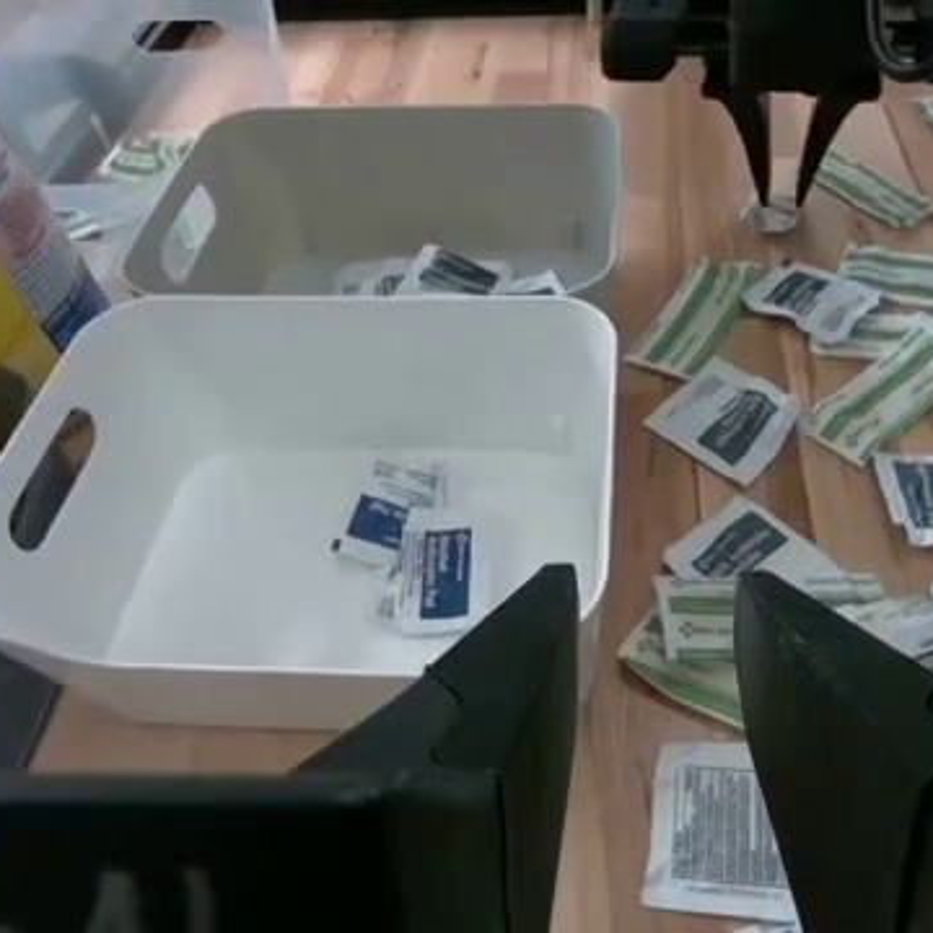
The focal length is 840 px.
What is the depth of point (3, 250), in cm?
29.9
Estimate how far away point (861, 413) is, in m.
0.368
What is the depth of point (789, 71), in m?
0.354
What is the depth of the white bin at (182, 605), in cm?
29.9
